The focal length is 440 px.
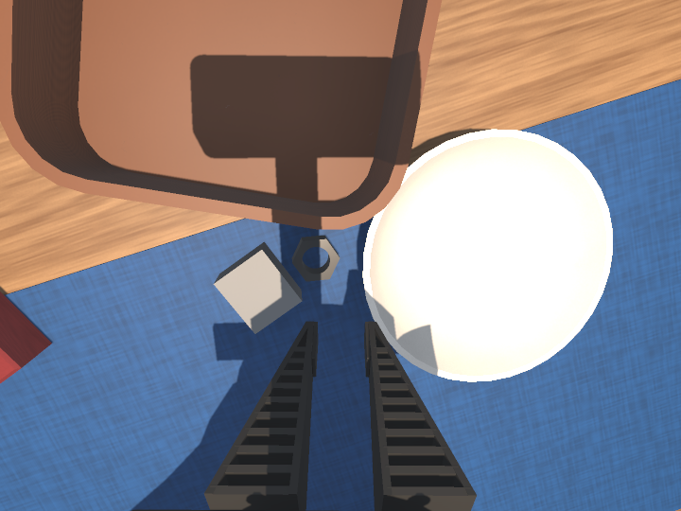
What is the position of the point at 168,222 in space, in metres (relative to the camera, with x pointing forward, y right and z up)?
(0.205, -0.080, 0.015)

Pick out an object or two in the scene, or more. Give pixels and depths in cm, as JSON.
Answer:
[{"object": "bowl", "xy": [488, 255], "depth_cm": 21.9}, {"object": "nut", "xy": [320, 271], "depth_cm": 20.9}, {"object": "block", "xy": [259, 288], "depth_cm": 19.7}]

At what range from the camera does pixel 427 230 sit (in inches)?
8.38

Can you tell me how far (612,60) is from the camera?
21.0cm

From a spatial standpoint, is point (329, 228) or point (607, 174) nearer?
point (329, 228)

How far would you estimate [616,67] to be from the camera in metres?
0.211

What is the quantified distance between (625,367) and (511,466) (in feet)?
0.279

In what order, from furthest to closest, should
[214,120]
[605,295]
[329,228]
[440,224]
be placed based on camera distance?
[605,295]
[440,224]
[214,120]
[329,228]

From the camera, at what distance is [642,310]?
0.241m

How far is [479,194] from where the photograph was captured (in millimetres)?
212

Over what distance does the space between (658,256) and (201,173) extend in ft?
0.774

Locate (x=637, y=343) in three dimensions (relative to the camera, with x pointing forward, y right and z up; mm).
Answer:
(245, 164, -49)

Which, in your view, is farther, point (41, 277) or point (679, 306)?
point (679, 306)

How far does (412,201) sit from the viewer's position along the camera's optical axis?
202 mm

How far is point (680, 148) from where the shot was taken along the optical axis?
0.221 m

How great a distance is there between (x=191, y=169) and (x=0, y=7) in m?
0.081

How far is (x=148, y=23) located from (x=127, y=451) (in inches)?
8.00

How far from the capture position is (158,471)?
0.232 m
